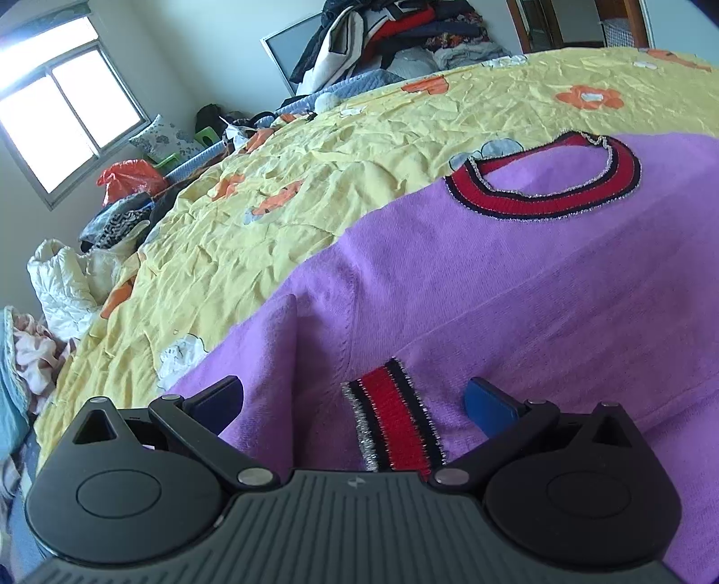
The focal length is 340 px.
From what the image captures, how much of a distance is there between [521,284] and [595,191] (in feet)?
0.346

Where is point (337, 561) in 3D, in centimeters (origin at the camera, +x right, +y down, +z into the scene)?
(-0.3, 3.9, 4.0)

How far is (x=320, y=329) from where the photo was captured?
0.213 m

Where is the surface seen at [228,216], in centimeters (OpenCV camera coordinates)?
(-17.4, -11.8, 42.8)

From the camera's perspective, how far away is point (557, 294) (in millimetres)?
156

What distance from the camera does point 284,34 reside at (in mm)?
1844

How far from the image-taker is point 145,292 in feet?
1.292

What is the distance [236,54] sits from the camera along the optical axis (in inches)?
80.39

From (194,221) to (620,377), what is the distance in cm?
57.0

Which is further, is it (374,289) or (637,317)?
(374,289)

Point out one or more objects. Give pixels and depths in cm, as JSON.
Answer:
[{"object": "striped sleeve cuff", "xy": [393, 415], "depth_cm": 15.4}, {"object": "striped round collar", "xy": [544, 179], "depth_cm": 21.5}]

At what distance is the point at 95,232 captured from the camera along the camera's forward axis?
2.957 feet

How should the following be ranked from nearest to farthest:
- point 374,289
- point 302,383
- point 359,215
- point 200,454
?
point 200,454 < point 302,383 < point 374,289 < point 359,215

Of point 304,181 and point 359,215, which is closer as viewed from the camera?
point 359,215

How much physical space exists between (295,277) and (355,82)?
0.825 meters

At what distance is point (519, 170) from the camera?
0.762 ft

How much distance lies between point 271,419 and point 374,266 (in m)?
0.125

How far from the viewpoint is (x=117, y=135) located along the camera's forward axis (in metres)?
1.753
